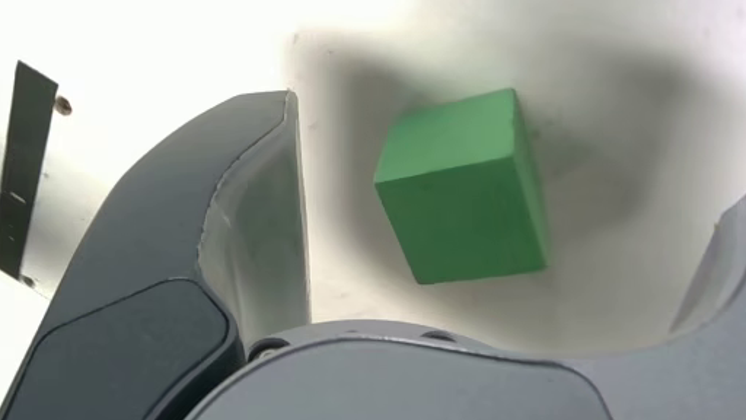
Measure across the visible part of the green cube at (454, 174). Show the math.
True span ~ 5.5 cm
Edges: (438, 106), (479, 279)
Apparent span = sqrt((479 - 438)**2 + (279 - 106)**2) = 178 px
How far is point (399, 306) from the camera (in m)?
0.242
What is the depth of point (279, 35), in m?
0.192
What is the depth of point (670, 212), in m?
0.182
